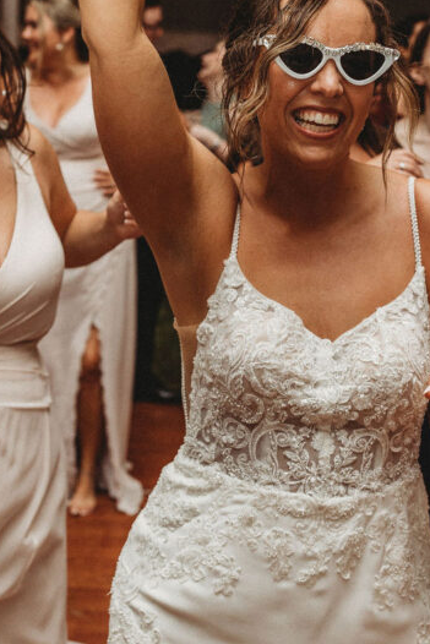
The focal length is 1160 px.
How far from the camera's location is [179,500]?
1.55m

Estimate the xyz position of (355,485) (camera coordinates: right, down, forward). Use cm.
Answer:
(18, 21, 152)

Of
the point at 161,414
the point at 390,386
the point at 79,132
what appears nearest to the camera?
the point at 390,386

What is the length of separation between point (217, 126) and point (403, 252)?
3.14 metres

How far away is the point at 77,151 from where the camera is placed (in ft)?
13.7

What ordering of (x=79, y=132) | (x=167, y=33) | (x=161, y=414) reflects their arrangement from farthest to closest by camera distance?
(x=167, y=33), (x=161, y=414), (x=79, y=132)

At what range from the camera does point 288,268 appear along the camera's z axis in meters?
1.54

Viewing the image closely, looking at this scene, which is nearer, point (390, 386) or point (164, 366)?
point (390, 386)

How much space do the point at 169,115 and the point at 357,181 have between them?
0.38 metres

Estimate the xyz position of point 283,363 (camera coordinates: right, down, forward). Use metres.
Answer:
(0.09, 0.05, 1.46)

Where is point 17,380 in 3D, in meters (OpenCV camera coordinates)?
(-0.38, 0.11, 2.27)

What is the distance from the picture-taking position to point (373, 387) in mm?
1474

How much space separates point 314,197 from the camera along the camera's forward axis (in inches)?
61.9

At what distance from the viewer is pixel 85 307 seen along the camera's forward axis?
4.35m

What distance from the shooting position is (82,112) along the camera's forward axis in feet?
13.5

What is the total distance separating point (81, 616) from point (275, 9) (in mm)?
2332

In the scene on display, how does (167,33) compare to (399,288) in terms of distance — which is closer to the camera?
(399,288)

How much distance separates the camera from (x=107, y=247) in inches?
97.9

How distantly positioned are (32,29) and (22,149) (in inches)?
72.9

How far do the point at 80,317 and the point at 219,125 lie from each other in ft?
3.05

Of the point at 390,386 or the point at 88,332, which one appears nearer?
the point at 390,386

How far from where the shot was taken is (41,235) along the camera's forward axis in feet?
7.57

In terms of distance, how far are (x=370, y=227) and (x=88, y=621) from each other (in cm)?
212
